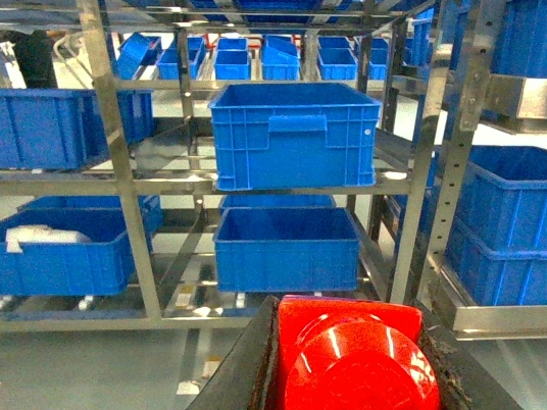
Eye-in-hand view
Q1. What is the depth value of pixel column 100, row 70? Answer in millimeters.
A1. 828 mm

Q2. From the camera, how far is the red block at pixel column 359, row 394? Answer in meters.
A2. 0.064 m

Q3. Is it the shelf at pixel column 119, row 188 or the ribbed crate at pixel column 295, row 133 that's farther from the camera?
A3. The shelf

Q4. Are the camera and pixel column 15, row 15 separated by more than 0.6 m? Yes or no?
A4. Yes

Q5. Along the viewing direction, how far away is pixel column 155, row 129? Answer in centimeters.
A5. 152.3 cm

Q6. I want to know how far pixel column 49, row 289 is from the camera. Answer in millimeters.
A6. 1210 mm

